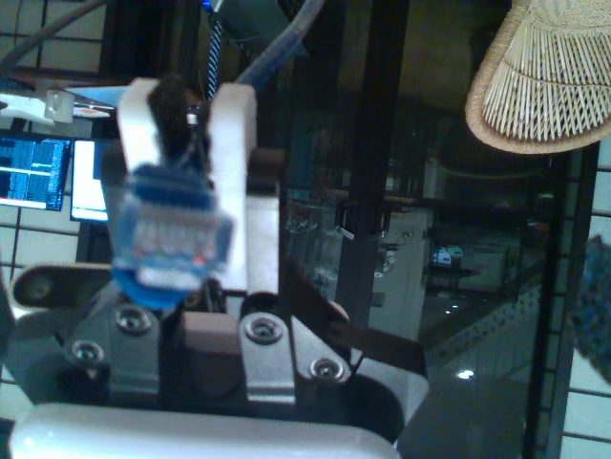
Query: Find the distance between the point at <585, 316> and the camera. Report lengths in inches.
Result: About 5.2 in
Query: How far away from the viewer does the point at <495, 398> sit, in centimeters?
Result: About 229.1 cm
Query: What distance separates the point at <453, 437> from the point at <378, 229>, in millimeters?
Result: About 880 mm
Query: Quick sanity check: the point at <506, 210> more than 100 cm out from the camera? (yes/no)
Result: Yes
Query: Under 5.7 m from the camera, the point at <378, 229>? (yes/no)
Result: Yes
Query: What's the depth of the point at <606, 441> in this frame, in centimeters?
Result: About 194.9 cm
